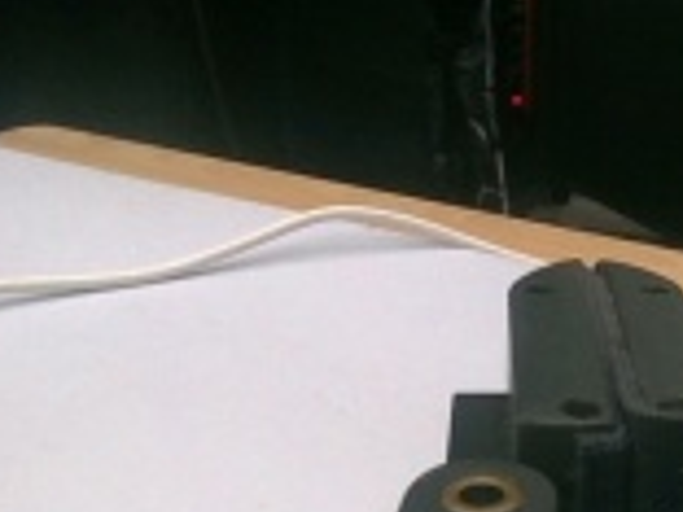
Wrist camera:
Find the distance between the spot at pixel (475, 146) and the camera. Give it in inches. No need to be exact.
That's 86 inches.
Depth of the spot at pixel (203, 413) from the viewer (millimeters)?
373 millimeters.
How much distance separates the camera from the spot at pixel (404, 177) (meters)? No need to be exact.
Roughly 1.88 meters from the viewpoint.
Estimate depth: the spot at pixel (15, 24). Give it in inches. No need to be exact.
I'd say 54 inches.
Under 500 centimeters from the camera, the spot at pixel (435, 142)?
Yes.
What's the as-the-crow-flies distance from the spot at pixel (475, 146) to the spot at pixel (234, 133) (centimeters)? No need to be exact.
They're about 61 centimeters apart.
